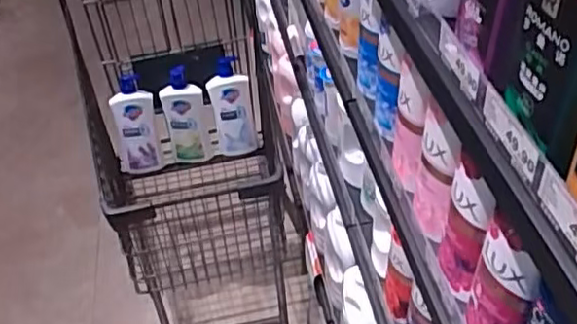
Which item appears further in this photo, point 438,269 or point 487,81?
point 438,269

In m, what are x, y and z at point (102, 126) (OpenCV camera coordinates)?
(-0.474, -0.089, 1.589)

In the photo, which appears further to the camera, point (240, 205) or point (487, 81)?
point (240, 205)

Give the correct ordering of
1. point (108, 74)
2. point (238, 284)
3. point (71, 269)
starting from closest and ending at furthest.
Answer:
point (108, 74)
point (238, 284)
point (71, 269)

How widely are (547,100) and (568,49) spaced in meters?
0.050

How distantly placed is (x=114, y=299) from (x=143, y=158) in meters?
0.588

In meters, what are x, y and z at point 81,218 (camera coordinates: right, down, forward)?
(-0.704, 0.191, 2.120)

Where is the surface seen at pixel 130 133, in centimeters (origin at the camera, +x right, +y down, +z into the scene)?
(-38.4, -6.9, 152.0)

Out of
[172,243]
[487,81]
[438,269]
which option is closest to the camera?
[487,81]

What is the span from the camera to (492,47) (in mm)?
552

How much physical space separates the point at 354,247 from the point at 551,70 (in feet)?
2.891

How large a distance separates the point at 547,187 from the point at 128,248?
862 mm

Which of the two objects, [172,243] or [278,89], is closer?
[172,243]

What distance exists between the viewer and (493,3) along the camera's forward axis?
538mm

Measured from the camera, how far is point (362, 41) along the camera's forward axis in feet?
3.433

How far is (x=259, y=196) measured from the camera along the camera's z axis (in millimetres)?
1097

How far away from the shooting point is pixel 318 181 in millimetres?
1573

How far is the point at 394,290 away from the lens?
1106mm

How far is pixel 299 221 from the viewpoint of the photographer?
1.966 m

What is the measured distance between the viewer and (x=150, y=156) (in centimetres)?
156.7

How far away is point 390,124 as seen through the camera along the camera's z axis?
97.2 centimetres

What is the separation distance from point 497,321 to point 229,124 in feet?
3.216

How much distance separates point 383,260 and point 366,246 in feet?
0.307
